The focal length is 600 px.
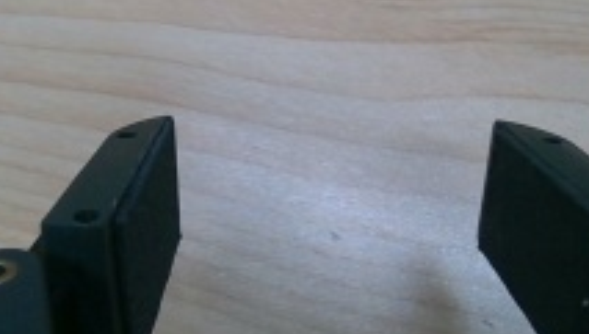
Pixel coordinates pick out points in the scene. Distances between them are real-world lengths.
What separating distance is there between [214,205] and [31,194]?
3.9 cm

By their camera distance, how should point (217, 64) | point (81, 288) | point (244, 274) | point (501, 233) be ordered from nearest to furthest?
point (81, 288) → point (501, 233) → point (244, 274) → point (217, 64)

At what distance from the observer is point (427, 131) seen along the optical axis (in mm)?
135

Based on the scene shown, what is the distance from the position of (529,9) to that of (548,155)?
78 mm

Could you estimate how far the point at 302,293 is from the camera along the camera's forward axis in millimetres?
118

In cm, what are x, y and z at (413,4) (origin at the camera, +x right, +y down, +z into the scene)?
(3.0, -4.1, 15.1)

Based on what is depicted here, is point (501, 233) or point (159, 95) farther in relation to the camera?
point (159, 95)

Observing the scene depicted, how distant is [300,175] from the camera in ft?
0.425

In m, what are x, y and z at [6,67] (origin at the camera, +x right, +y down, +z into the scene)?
(-0.068, -0.024, 0.139)

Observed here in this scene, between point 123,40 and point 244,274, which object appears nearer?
point 244,274

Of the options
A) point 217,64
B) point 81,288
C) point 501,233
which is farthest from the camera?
point 217,64

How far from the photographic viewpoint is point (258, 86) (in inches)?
5.47

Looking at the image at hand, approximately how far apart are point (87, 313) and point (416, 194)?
7.7 cm

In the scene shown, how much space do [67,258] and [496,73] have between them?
11.0 centimetres

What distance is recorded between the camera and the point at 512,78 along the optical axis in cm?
14.2

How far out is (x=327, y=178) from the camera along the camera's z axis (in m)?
0.129

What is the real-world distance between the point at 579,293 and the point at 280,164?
6.8cm

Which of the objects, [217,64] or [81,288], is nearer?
[81,288]

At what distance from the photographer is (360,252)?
0.402ft

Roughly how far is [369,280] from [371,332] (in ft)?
0.033

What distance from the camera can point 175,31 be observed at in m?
0.145

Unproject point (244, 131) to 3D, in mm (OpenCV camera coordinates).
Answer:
(-11, -8, 134)

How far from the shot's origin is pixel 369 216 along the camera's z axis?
4.95 inches
